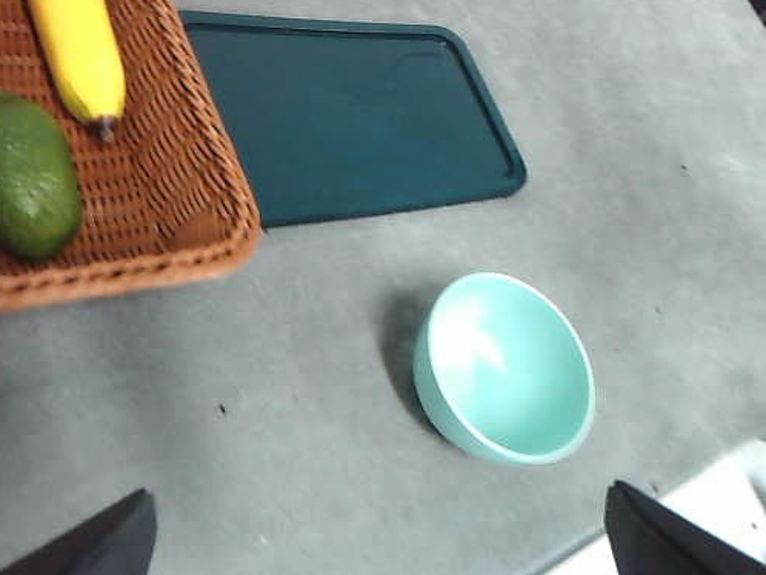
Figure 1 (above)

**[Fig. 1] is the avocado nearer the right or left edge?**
left

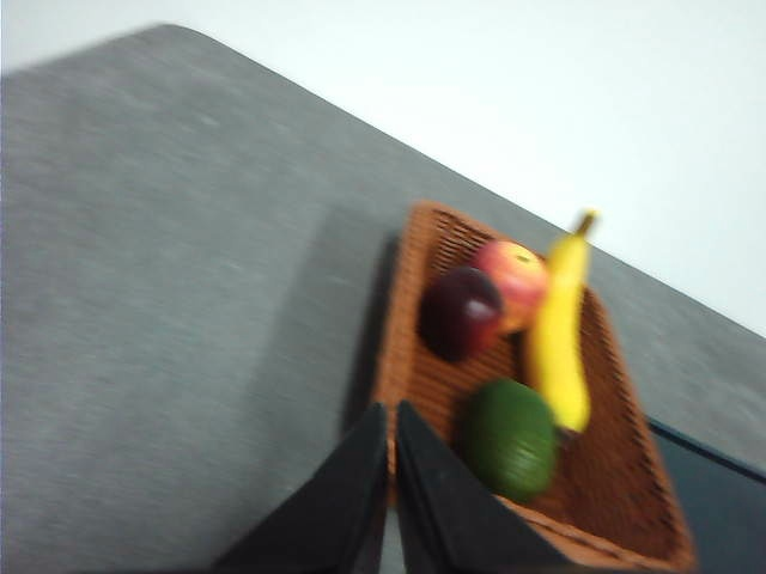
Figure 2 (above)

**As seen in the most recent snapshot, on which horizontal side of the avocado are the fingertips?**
left

